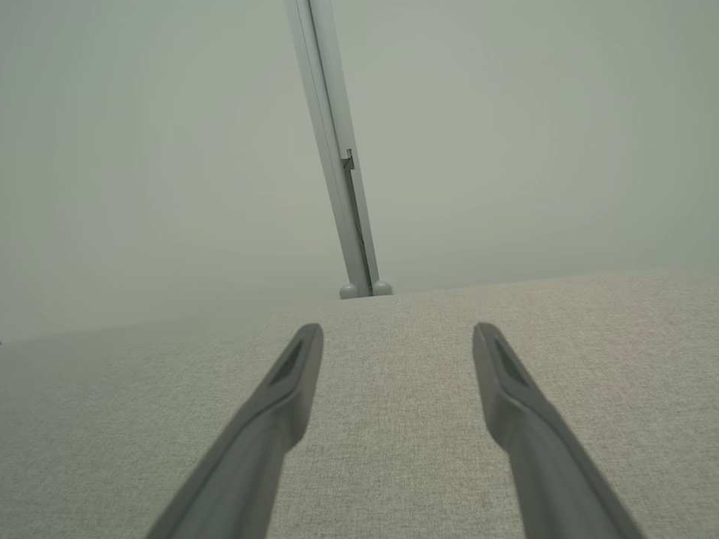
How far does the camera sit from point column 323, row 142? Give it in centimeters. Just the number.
69.3
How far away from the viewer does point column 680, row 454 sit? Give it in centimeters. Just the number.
18.4
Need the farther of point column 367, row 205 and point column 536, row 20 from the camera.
point column 367, row 205
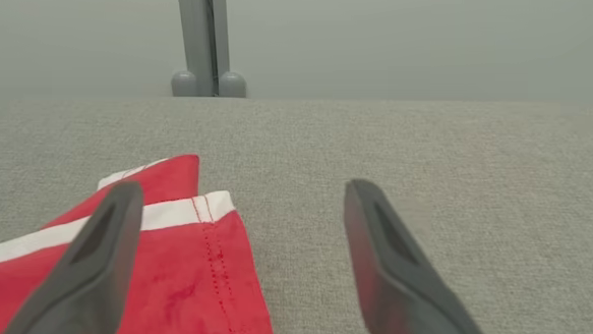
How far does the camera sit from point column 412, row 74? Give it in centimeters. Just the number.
72.1
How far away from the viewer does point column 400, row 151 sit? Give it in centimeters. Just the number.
34.1
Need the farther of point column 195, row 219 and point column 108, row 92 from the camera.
point column 108, row 92
